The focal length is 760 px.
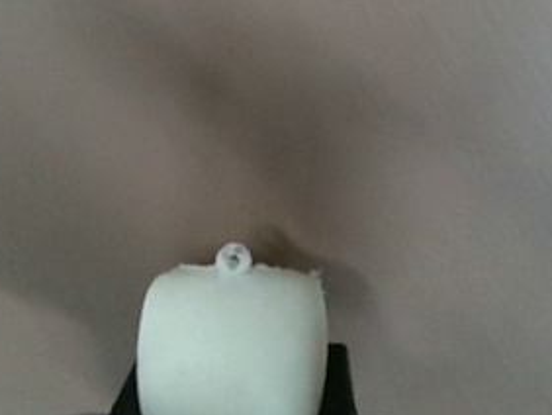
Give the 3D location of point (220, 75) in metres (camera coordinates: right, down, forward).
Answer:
(-0.011, -0.026, 0.145)

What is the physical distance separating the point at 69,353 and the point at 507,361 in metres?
0.098

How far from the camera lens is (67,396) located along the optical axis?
18.1 cm

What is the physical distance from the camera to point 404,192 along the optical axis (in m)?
0.153

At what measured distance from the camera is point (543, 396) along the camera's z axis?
17.3 centimetres

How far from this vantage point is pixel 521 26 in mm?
137

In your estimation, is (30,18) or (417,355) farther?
(417,355)

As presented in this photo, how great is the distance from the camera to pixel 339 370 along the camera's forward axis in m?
0.150

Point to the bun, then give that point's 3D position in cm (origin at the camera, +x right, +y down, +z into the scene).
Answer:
[233, 404], at (-0.7, 3.1, 12.6)

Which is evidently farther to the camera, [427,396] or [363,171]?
[427,396]

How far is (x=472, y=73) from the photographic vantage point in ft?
0.464

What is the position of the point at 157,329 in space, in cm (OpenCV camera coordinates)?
(-2.0, 2.0, 13.0)

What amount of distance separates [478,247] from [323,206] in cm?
3.3

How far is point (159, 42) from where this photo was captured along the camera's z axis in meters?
0.142

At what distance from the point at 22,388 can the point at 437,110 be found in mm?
114

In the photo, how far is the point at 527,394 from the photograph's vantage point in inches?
6.83

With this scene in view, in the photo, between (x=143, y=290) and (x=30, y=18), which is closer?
(x=30, y=18)

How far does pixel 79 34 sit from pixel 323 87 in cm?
4.8
